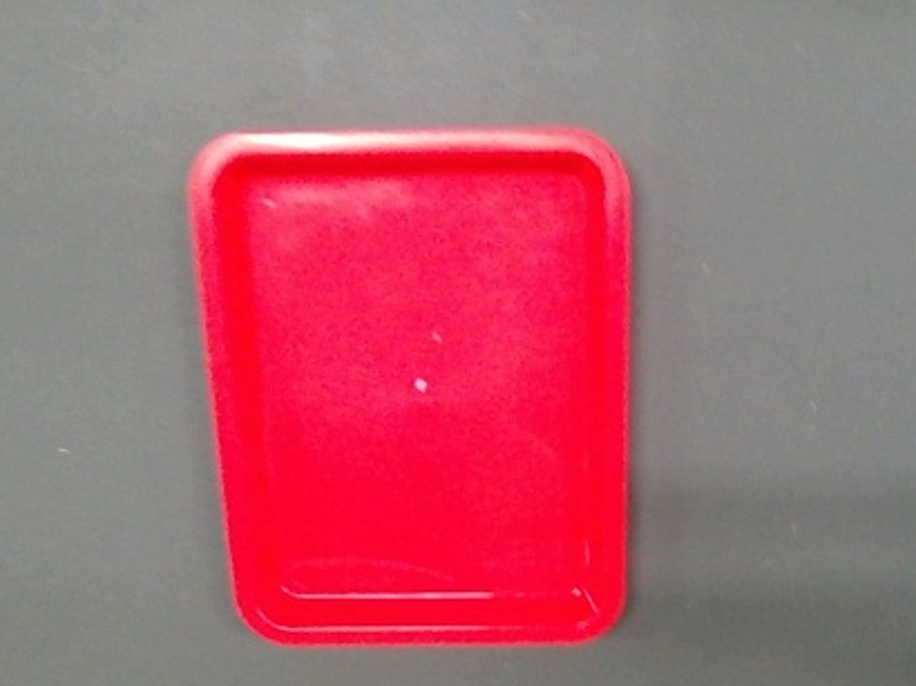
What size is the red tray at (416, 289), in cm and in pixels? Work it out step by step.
True size ≈ 33.5 cm
Edge pixels: (409, 133), (413, 642)
Size in pixels = √((413 − 409)² + (642 − 133)²) = 509 px
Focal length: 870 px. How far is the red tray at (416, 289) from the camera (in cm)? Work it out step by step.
Distance from the camera = focal length × true size ÷ size in pixels = 870 × 33.5 ÷ 509 = 57.3 cm
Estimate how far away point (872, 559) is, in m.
0.61
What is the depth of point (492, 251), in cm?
55.7
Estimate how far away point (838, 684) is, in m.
0.64
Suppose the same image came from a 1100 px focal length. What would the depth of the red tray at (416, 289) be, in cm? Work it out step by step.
Distance from the camera = focal length × true size ÷ size in pixels = 1100 × 33.5 ÷ 509 = 72.4 cm
